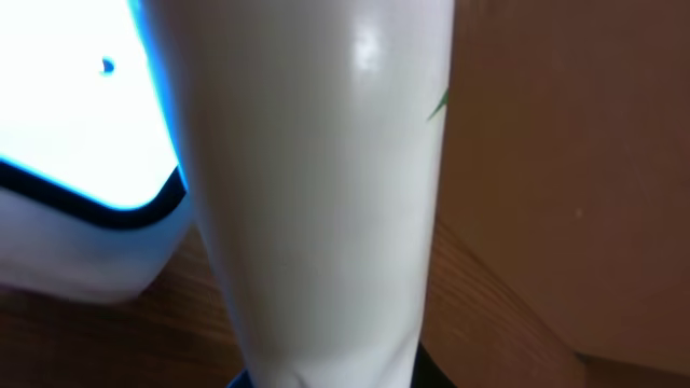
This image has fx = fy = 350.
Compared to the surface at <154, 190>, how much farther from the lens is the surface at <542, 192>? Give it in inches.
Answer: 6in
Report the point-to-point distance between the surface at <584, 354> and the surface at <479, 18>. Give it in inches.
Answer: 26in
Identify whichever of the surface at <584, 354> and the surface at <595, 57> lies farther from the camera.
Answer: the surface at <584, 354>
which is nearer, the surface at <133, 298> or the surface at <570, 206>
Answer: the surface at <133, 298>
